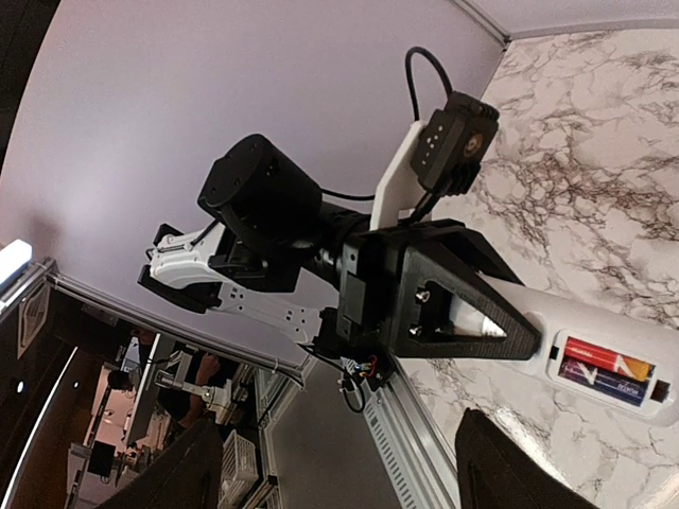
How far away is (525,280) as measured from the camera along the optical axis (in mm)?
455

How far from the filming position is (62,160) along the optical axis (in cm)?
64.8

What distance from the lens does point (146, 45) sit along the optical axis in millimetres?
610

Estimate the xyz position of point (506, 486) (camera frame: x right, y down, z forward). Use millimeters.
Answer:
(38, 50, 61)

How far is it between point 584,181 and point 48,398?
5.544 metres

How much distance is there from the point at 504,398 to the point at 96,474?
3606 millimetres

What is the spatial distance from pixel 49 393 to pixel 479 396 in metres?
5.333

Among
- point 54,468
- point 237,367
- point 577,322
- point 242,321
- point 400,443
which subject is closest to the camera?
point 577,322

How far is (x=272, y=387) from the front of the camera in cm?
111.6

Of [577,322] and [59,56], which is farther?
[59,56]

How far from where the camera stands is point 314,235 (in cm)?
24.6

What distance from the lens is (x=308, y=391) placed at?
0.877m

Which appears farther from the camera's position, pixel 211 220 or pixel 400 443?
pixel 211 220

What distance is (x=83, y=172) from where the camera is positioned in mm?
670

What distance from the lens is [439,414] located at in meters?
0.491

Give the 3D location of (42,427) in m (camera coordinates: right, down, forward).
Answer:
(-3.763, 2.296, 3.356)

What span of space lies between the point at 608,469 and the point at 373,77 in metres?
0.792
